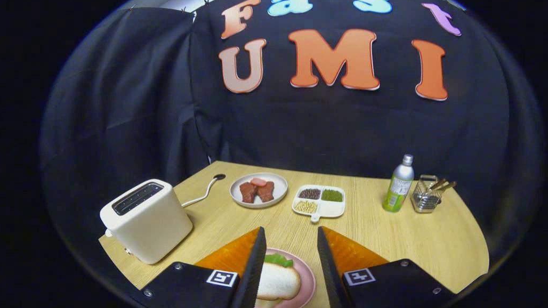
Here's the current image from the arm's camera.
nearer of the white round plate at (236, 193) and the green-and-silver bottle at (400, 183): green-and-silver bottle
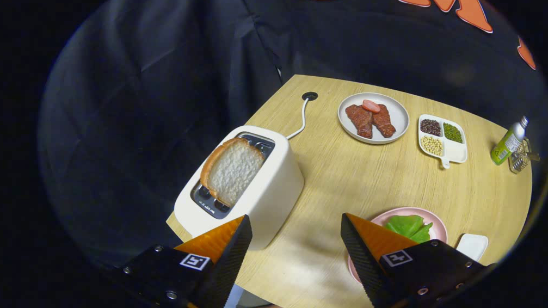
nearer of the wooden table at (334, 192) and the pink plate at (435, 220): pink plate
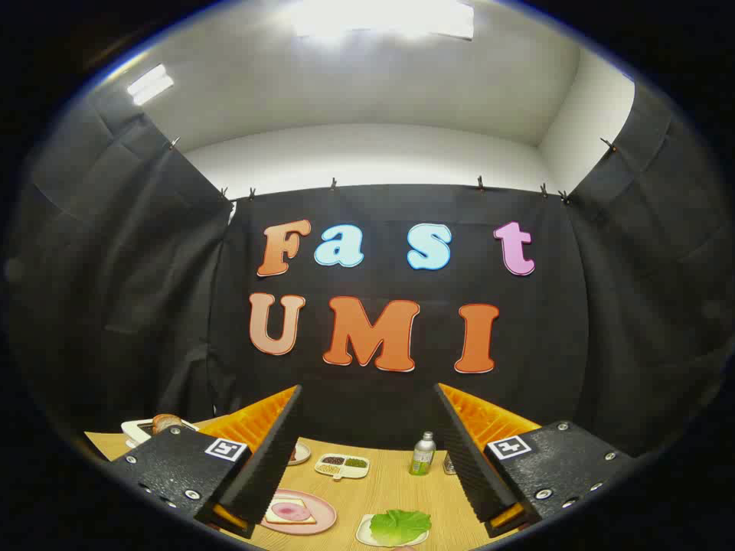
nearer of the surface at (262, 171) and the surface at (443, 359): surface at (443, 359)
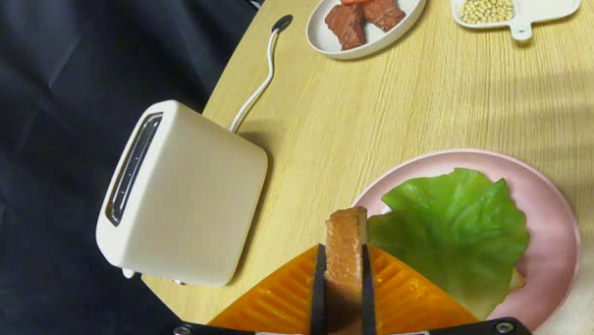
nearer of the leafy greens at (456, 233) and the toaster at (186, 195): leafy greens
